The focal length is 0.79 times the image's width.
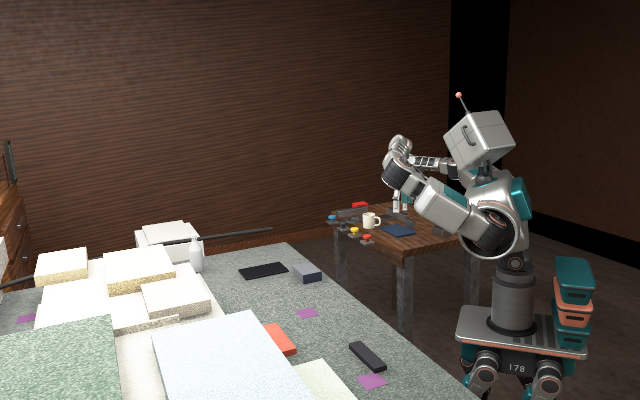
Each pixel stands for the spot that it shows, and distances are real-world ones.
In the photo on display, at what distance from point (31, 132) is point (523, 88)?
15.465ft

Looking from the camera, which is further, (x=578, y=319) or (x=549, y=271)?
(x=549, y=271)

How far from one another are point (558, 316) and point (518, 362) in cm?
23.8

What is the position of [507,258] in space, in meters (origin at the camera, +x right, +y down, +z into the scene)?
(0.721, 0.225, 1.970)

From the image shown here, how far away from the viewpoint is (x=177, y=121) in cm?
422.9

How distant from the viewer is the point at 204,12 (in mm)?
4134

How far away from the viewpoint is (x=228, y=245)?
461.5 centimetres

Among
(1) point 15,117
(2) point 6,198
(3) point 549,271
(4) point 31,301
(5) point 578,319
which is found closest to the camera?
(5) point 578,319

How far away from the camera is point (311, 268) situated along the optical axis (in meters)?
2.54

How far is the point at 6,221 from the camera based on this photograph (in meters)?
2.87

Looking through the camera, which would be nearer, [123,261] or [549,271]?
[123,261]

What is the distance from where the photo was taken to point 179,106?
4210 millimetres

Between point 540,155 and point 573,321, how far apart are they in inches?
154.78

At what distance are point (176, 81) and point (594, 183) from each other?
12.922 feet

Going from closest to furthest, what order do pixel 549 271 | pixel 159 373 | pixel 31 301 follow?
pixel 159 373 < pixel 31 301 < pixel 549 271

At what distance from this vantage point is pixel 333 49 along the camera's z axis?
4.66m

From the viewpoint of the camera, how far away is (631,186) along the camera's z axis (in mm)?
4554

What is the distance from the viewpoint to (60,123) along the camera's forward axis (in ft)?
12.72

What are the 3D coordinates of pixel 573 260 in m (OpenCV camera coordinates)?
(1.019, 0.243, 2.058)

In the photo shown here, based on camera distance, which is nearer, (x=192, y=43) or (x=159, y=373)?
(x=159, y=373)

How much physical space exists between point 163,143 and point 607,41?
3.99 meters

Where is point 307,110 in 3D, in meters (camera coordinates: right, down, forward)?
(-0.114, -0.819, 4.685)

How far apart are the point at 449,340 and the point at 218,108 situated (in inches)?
103.63
